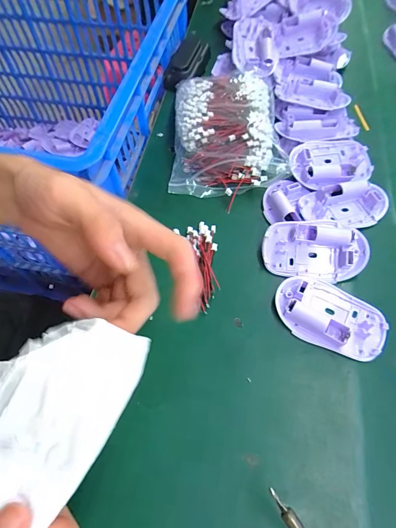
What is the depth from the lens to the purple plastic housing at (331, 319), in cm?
28.2
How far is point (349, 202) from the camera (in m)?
0.33
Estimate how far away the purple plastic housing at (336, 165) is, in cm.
35.0
